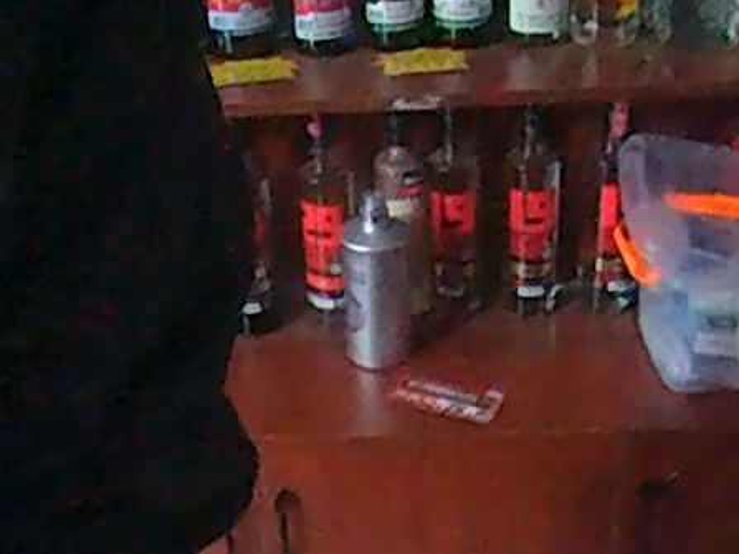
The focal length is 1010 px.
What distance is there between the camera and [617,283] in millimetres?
1230

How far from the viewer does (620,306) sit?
1.274 meters

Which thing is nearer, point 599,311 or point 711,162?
point 711,162

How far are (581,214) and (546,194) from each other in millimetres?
56

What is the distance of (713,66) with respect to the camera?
1.060 meters

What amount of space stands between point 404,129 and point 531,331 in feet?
0.970

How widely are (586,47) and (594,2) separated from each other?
0.155ft

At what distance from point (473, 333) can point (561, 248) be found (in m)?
0.146

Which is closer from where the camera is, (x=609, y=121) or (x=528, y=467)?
(x=609, y=121)

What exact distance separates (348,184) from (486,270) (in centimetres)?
20.0

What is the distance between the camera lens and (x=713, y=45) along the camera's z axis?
1046mm

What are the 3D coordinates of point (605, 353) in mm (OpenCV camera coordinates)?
(279, 89, 1217)

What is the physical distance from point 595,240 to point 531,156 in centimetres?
13.4

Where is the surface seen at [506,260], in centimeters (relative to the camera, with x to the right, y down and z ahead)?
(16.2, -2.0, 120.3)

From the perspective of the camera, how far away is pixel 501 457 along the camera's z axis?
49.10 inches

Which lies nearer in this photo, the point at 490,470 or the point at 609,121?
the point at 609,121

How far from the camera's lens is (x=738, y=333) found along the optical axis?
106.2cm

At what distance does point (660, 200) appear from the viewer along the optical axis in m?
1.070

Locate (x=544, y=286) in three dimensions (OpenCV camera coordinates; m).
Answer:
(0.208, 0.011, 1.215)

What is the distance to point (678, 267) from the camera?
1.061m

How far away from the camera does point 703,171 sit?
1.098 meters
